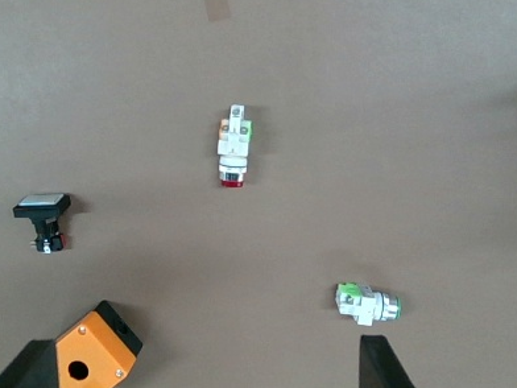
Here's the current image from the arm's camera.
* **shift to point the fingers at the orange box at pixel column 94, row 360:** left: 14 centimetres / down: 17 centimetres
* **approach-axis distance from the jaw tips to the orange box:** 34 centimetres
